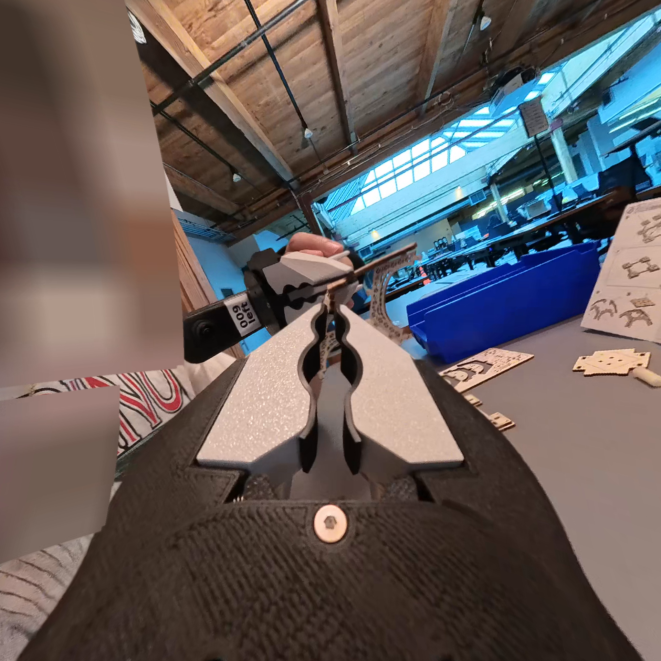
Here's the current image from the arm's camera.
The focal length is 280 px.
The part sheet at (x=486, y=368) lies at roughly 0.41 m from the camera.
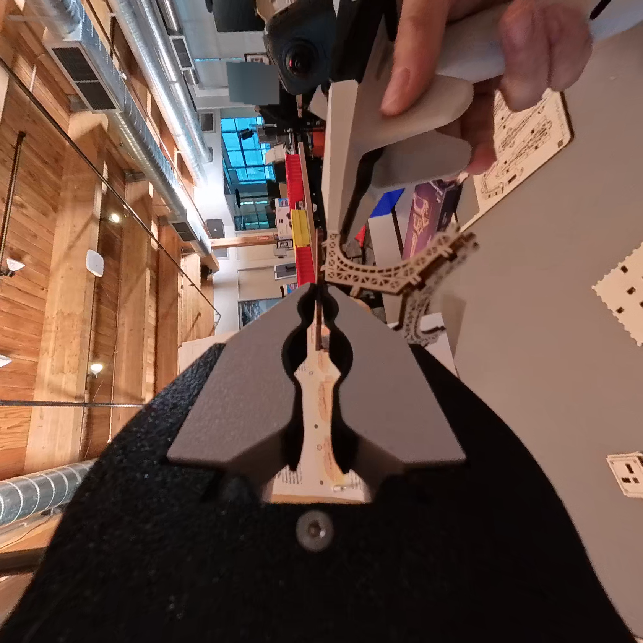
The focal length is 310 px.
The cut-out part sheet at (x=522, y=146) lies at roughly 0.26 m from the camera.
